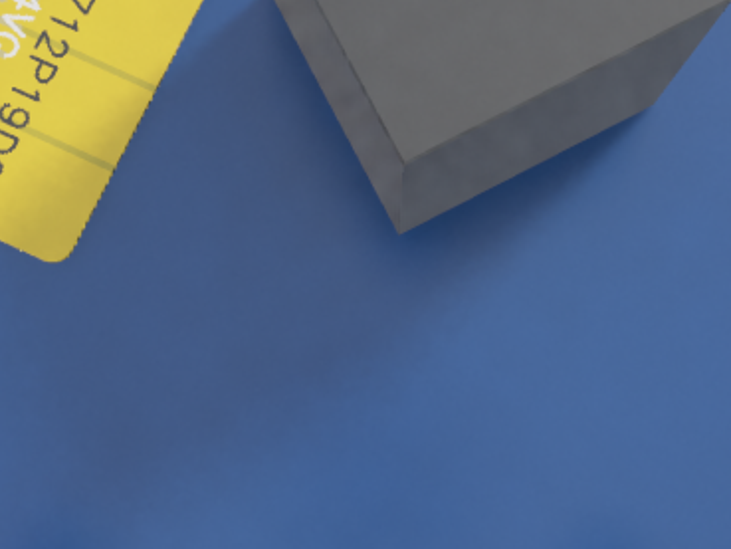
How far off is pixel (436, 266) from whoever took this picture? Report lengths in metres. Number only. -> 0.193
I want to know how far pixel (706, 409) is from the camera. Report lengths in metres. Number only. -> 0.189
Please report the distance between the lens and pixel (371, 391). Report lengths in metres. Number only. -> 0.190
Where along the depth axis is pixel (678, 242), counting from the camera? Report lengths in metres. Number only. -> 0.193
i need the depth for pixel (452, 381)
Report lengths in metres. Number only. -> 0.190
Estimate the distance that separates pixel (280, 427) and pixel (371, 391). Report lengths in metres. Number only. -> 0.015
